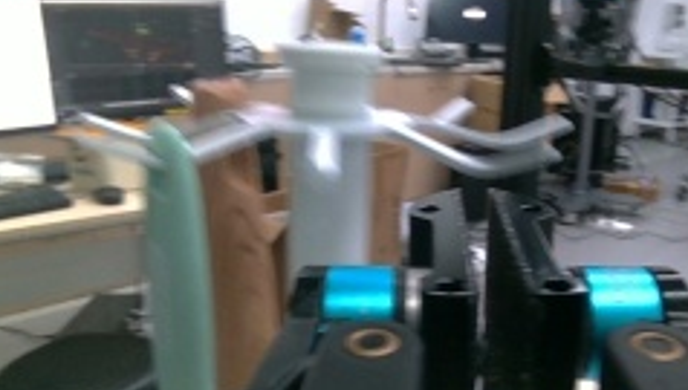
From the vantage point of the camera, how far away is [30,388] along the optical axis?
115.6 cm

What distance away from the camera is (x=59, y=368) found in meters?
1.214

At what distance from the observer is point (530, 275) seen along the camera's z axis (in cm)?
8.3

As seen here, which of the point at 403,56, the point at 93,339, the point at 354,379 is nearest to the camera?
the point at 354,379

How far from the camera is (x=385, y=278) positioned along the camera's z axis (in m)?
0.088

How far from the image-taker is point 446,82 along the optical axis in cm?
339.0

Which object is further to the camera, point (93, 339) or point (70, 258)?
point (70, 258)

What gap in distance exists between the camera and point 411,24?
365.5cm

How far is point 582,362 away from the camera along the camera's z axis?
81 mm

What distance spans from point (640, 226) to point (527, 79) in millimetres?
2229

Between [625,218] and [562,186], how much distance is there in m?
0.408

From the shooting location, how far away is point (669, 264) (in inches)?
106.70

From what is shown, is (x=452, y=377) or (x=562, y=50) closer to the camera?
(x=452, y=377)

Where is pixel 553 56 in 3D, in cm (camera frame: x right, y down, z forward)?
(45.9, -30.3, 133.5)

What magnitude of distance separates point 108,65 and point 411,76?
1.790 metres

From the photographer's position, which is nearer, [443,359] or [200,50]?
[443,359]

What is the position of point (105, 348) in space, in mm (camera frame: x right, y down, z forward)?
(-464, 303, 1277)

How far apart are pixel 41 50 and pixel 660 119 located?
4993 millimetres

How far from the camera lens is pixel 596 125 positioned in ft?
12.706

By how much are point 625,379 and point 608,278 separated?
0.074 ft

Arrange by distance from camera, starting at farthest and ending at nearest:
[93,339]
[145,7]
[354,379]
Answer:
1. [145,7]
2. [93,339]
3. [354,379]

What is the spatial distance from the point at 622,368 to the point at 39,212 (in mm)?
1578

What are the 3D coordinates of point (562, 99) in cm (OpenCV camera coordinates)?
(120.2, -52.5, 334.6)
